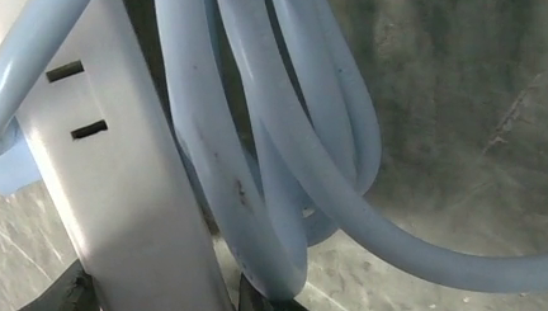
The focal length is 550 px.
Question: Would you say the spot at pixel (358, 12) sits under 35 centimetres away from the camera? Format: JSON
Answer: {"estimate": true}

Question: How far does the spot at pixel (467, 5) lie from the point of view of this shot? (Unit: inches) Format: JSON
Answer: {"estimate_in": 5.0}

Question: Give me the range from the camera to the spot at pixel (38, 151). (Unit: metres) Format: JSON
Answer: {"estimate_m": 0.105}

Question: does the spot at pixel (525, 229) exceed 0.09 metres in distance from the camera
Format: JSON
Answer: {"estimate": true}

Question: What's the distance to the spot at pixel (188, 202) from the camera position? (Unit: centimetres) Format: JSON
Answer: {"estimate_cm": 11.5}

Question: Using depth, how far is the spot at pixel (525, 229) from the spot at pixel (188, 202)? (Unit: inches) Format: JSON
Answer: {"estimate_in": 3.2}

